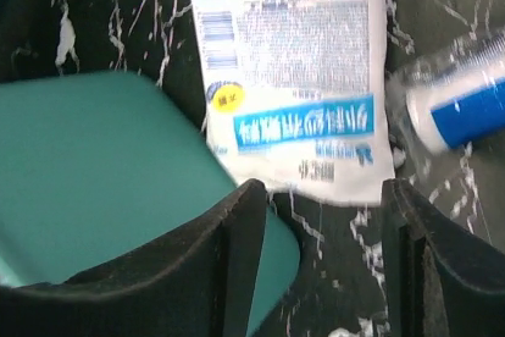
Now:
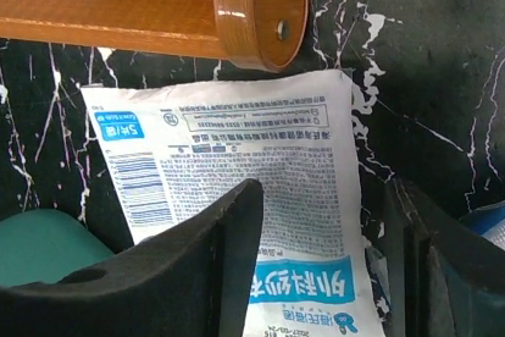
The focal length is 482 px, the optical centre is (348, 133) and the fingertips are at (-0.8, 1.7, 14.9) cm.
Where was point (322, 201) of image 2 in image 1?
[357, 45]
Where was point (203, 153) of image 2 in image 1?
[269, 8]
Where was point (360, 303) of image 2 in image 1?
[377, 135]
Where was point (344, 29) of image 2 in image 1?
out of view
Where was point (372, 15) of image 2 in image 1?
out of view
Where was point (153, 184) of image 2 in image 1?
[227, 35]
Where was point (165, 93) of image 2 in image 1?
out of view
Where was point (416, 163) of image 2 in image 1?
[431, 32]
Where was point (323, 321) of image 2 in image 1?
[347, 153]
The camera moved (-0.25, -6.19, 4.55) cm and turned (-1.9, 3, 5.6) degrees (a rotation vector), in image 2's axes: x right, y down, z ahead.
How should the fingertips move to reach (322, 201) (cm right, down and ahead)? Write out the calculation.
In image 1: (357, 45)
Lens distortion: small
With the camera's turn undone = (357, 45) rotated by (1.9, -3, -5.6) degrees = (322, 29)
Shift in y = 29 - 201 = -172 px
Pixels from centre = 29 - 133 = -104 px
Depth = (focal length × move down - pixels from centre × move ahead) / shift = (482 × (-6.19) - (-104) × 4.55) / (-172) = (-2983.58 - (-473.2)) / (-172) = -2510.38 / (-172) = 14.6 cm
Right of the camera = (x - centre x) × depth / focal length = (322 - 348) × 14.6 / 482 = -0.8 cm
Down from the camera = (y - centre y) × depth / focal length = (201 - 133) × 14.6 / 482 = 2.1 cm
Offset = (right, down, depth) - fingertips = (-0.8, 2.1, 14.6) - (-0.8, 1.7, 14.9) = (0.0, 0.4, -0.3) cm
Is that point where the fingertips would close? yes
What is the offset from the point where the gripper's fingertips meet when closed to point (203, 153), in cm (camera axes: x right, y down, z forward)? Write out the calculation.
In image 1: (269, 8)
Lens distortion: small
With the camera's turn undone = (269, 8) rotated by (1.9, -3, -5.6) degrees = (229, -1)
Shift in y = -1 - 153 = -154 px
Pixels from centre = -1 - 133 = -134 px
Depth = (focal length × move down - pixels from centre × move ahead) / shift = (482 × (-6.19) - (-134) × 4.55) / (-154) = (-2983.58 - (-609.7)) / (-154) = -2373.88 / (-154) = 15.4 cm
Right of the camera = (x - centre x) × depth / focal length = (203 - 348) × 15.4 / 482 = -4.6 cm
Down from the camera = (y - centre y) × depth / focal length = (153 - 133) × 15.4 / 482 = 0.6 cm
Offset = (right, down, depth) - fingertips = (-4.6, 0.6, 15.4) - (-0.8, 1.7, 14.9) = (-3.8, -1.1, 0.5) cm
Is that point where the fingertips would close? maybe
